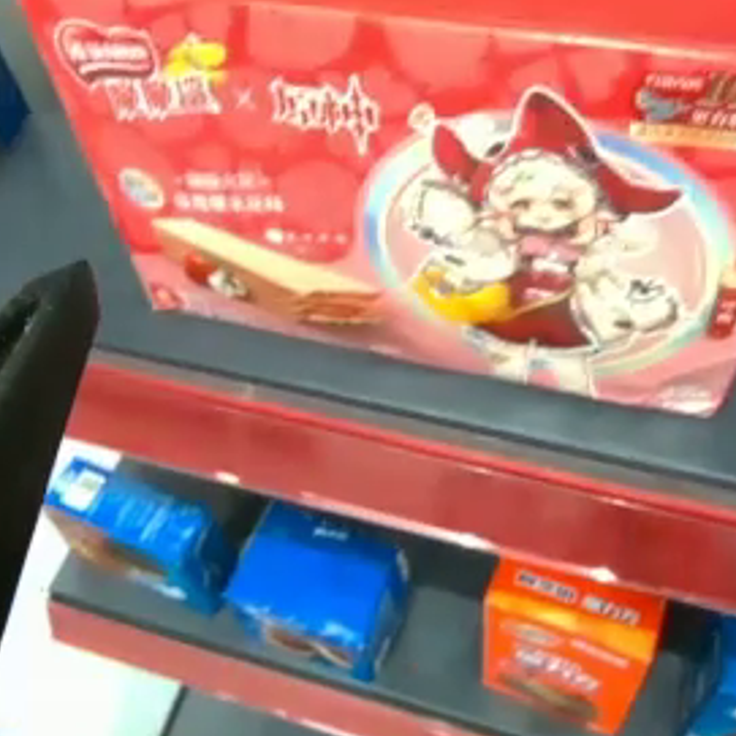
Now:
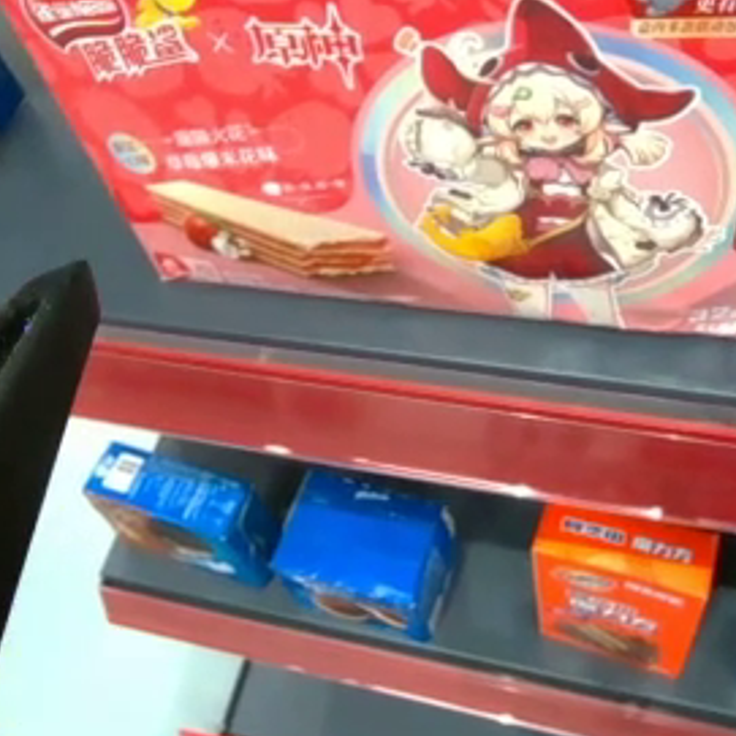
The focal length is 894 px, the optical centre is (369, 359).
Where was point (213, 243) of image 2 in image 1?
[209, 280]
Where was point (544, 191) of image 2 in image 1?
[533, 266]
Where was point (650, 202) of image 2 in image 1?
[631, 285]
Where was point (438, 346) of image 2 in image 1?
[418, 399]
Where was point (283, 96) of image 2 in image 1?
[297, 153]
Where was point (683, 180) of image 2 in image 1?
[664, 269]
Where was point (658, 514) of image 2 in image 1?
[609, 576]
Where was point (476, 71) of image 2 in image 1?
[483, 152]
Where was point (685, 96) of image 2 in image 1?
[673, 195]
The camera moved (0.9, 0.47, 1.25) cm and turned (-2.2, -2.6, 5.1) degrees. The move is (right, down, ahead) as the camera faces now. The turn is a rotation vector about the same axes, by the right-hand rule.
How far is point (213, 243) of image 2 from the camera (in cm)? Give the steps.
Same point in image 1: (209, 280)
Lens distortion: small
Without the rotation = (209, 280) rotated by (2.2, 2.6, -5.1) degrees = (242, 259)
Shift in x = 242 - 213 = 29 px
Pixels from centre = 242 - 369 = -127 px
Depth = (focal length · move right - pixels from centre · move ahead) / shift = (894 · 0.9 - (-127) · 1.25) / 29 = (804.6 - (-158.75)) / 29 = 963.35 / 29 = 33.2 cm
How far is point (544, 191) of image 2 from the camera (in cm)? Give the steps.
Same point in image 1: (533, 266)
Lens distortion: small
Without the rotation = (533, 266) rotated by (2.2, 2.6, -5.1) degrees = (566, 214)
Shift in y = 214 - 191 = 23 px
Pixels from centre = 214 - 359 = -145 px
Depth = (focal length · move down - pixels from centre · move ahead) / shift = (894 · 0.47 - (-145) · 1.25) / 23 = (420.18 - (-181.25)) / 23 = 601.43 / 23 = 26.1 cm
